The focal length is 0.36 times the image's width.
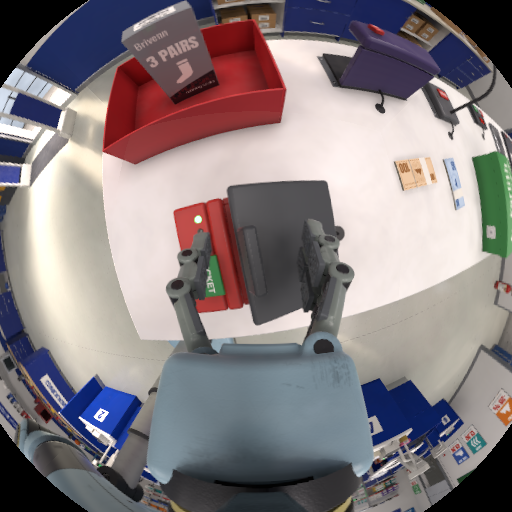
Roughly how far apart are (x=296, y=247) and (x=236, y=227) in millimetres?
65

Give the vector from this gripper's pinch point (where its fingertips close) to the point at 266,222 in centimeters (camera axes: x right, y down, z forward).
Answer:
(1.0, -2.4, 2.5)

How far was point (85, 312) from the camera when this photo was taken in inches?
55.85

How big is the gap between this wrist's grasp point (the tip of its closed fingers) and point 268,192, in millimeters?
59

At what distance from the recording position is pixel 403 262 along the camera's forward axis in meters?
0.306

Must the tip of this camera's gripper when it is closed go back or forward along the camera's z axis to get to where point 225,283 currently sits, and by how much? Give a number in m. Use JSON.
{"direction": "forward", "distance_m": 0.075}

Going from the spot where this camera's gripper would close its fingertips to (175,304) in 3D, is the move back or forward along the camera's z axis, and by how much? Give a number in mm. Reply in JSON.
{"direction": "back", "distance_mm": 54}

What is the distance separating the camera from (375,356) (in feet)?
4.458

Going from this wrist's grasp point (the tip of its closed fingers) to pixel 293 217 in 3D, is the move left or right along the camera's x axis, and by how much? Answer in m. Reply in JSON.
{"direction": "right", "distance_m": 0.038}

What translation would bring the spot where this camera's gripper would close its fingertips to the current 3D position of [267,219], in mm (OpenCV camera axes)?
(11, -27, 25)

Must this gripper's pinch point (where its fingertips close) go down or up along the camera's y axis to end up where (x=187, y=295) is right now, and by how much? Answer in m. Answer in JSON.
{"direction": "down", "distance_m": 0.029}

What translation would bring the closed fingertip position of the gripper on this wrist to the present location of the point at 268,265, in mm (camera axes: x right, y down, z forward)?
(12, 17, 29)

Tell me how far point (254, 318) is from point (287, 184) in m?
0.139

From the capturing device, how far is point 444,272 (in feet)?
0.998

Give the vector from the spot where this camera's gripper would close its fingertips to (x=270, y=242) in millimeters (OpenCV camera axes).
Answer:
(14, -5, 28)

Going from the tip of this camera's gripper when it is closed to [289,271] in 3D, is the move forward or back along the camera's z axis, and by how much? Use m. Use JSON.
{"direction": "forward", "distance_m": 0.039}

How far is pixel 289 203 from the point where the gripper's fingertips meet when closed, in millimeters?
65

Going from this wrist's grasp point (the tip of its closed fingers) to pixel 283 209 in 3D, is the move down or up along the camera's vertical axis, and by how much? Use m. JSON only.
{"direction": "up", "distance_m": 0.038}

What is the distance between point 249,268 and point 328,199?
5.00 inches

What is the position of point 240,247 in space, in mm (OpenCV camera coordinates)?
(-13, -7, 159)
